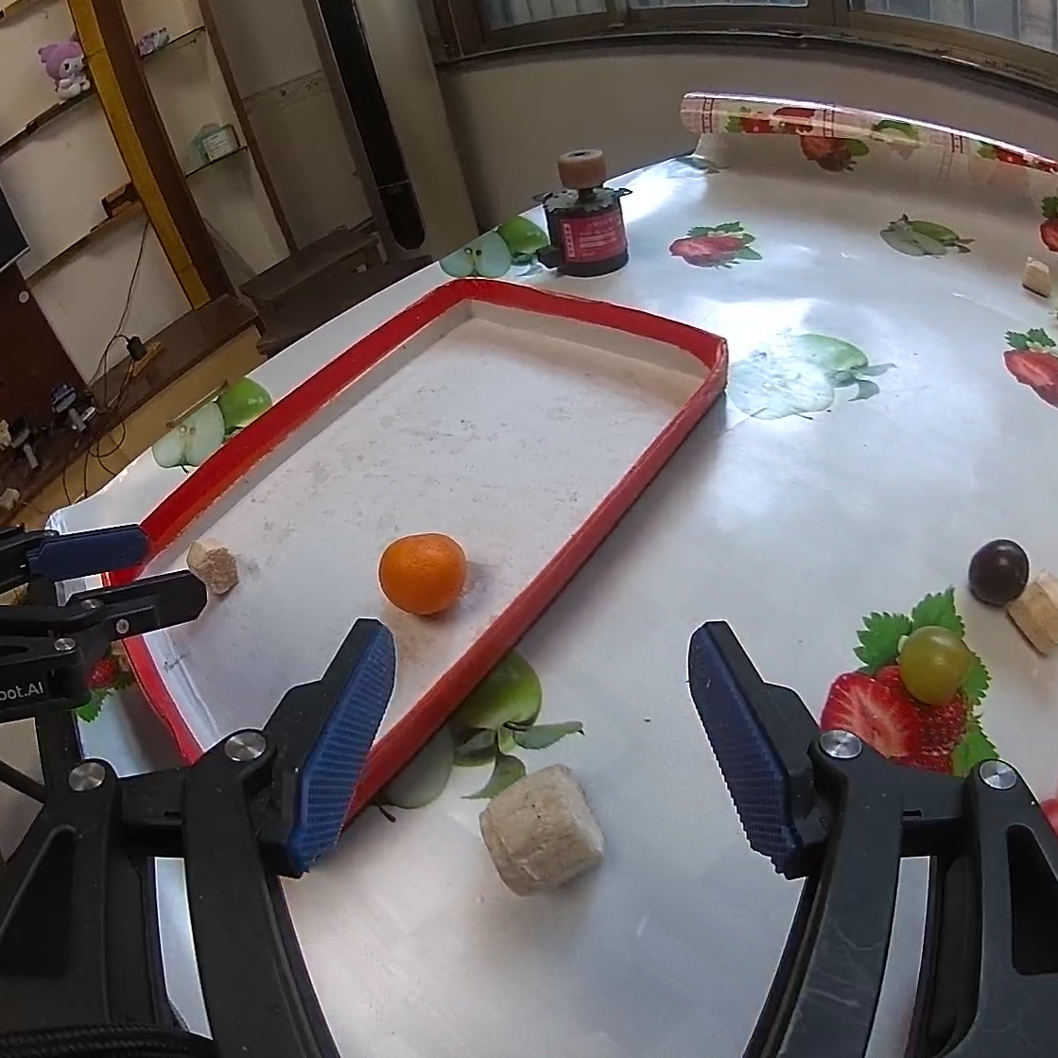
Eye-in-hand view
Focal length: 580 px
With a barrier placed midway between the dark grape at (998, 572) and the orange at (422, 572), which side of it in the image, right or left, would the arm reach to grab the dark grape at (998, 572)?
=> Right
To look directly at the dark grape at (998, 572), should a person facing the camera head-on turn left or right?
=> Left
For which would a laser rangefinder at the camera measure a shorter light flight time: the beige cylinder block at (540, 829) or the small beige block at (214, 564)?
=> The beige cylinder block
Would a block dropped immediately to the image-right of the orange at (422, 572) crowd the space between the orange at (422, 572) and the small beige block at (214, 564)?
=> No
Considering only the green grape at (935, 662) and the cork lid at (581, 166), is the green grape at (935, 662) in the background or the foreground?
=> The foreground
If you trim the photo inward from its right edge, which gets cut off first, the green grape at (935, 662) or the small beige block at (214, 564)?
=> The green grape
